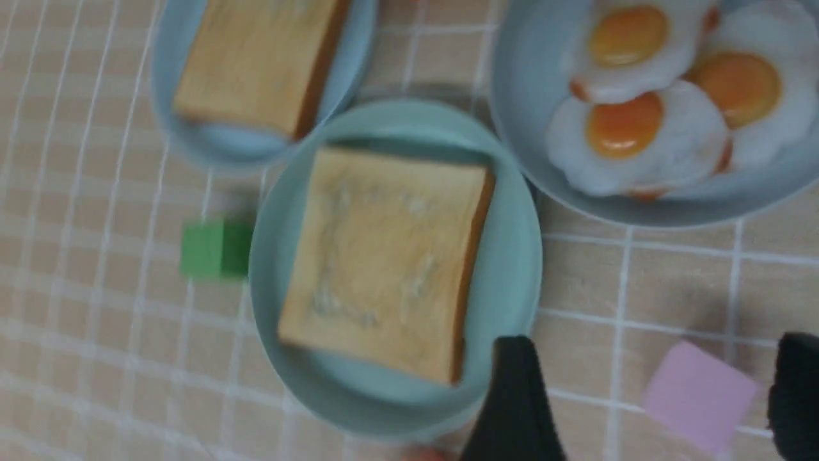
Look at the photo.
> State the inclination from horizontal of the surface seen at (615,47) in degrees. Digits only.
18
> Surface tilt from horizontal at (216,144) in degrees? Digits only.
27
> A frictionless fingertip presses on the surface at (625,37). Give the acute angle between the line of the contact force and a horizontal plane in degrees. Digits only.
76
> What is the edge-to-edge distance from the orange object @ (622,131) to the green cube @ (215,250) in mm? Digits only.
214
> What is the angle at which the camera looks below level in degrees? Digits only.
62
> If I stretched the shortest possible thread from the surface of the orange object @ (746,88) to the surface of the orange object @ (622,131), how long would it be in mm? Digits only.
17
